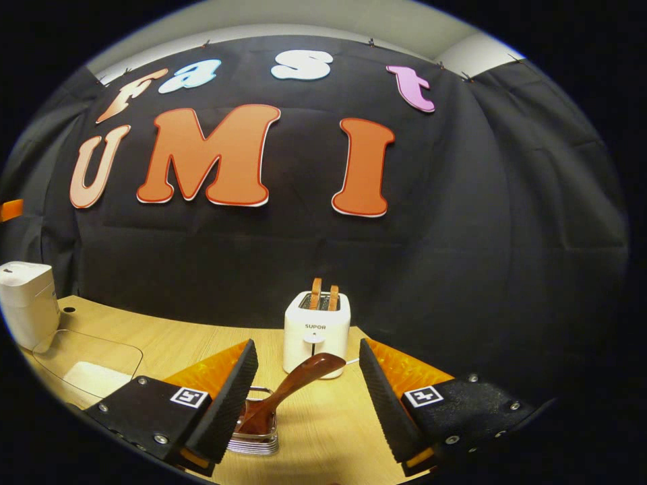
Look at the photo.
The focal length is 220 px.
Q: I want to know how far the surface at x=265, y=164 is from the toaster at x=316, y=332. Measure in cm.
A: 43.8 cm
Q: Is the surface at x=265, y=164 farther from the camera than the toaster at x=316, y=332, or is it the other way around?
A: the surface at x=265, y=164
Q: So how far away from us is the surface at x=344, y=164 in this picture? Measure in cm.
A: 52.8 cm
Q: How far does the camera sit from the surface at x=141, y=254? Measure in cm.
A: 43.2 cm
